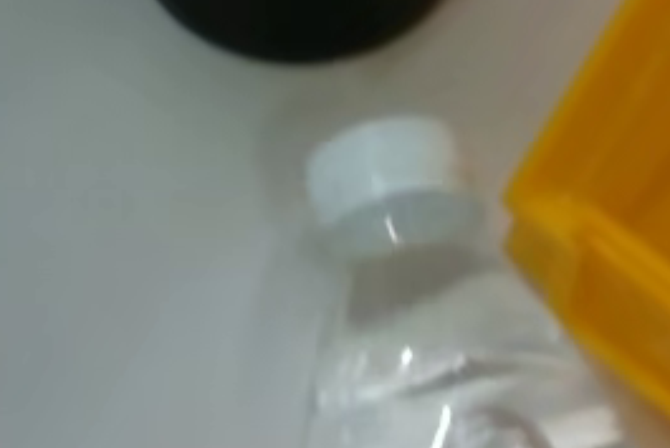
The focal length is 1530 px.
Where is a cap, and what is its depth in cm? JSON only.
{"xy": [390, 183], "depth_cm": 29.2}
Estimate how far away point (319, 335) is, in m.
0.325
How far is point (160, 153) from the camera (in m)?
0.348
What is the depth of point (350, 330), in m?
0.290
